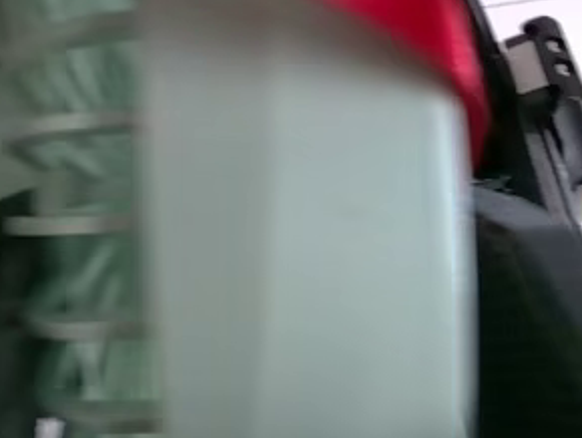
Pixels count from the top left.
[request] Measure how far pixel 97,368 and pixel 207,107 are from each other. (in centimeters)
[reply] 2.8 centimeters
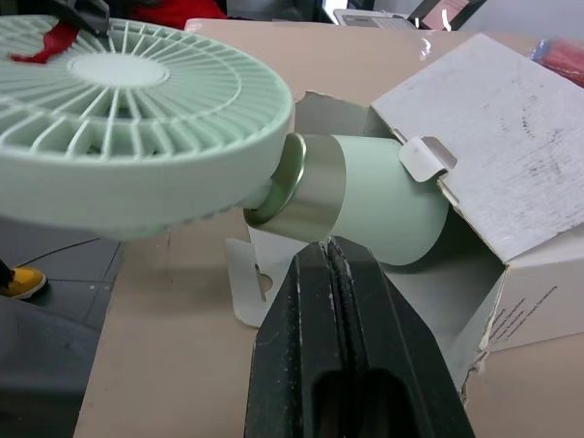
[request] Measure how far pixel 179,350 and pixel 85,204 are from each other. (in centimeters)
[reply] 11.8 centimeters
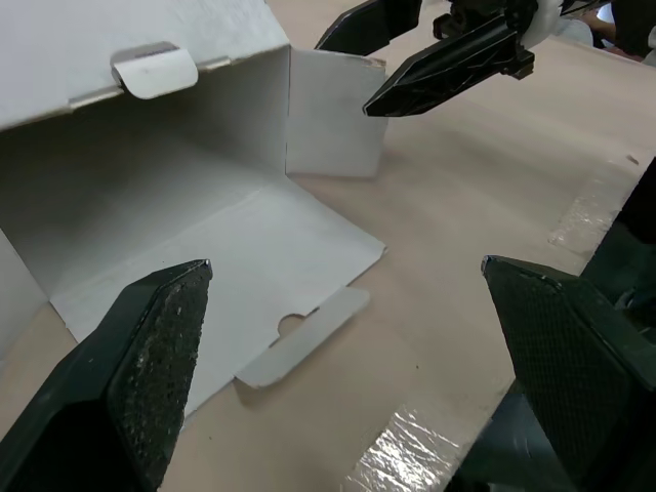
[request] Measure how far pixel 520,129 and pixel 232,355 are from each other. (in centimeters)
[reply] 32.2 centimeters
